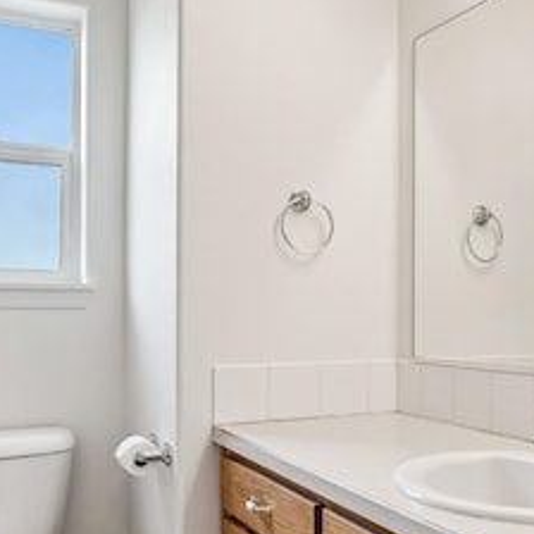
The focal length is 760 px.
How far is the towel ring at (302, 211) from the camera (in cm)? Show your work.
Edges: (303, 189), (303, 260)
Real span: about 19.9 cm
Apparent span = 260 - 189 = 71 px
Depth = focal length * real span / apparent span = 760 * 19.9 / 71 = 213.0 cm
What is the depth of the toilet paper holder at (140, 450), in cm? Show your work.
Edges: (114, 456), (170, 446)
Real span: about 15.4 cm
Apparent span = sqrt((170 - 114)^2 + (456 - 446)^2) = 57 px
Depth = focal length * real span / apparent span = 760 * 15.4 / 57 = 205.3 cm
